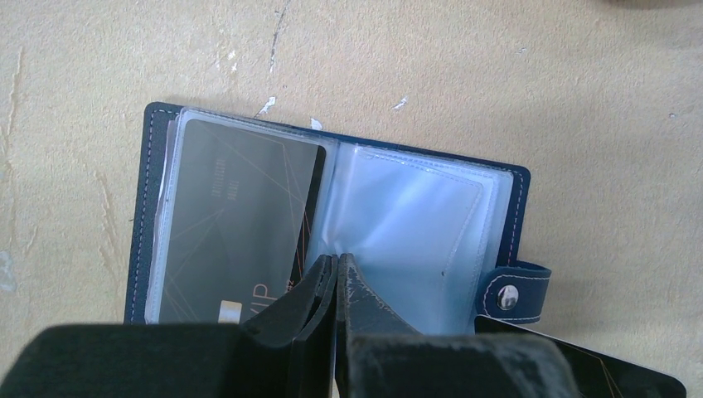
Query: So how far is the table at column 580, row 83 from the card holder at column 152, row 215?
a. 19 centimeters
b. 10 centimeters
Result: a
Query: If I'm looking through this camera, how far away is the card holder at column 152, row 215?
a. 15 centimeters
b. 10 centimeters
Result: a
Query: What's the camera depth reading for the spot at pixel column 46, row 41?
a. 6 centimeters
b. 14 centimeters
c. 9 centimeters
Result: b
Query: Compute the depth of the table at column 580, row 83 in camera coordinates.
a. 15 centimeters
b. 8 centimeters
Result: a
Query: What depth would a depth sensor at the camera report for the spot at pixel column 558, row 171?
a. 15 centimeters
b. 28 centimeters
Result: a
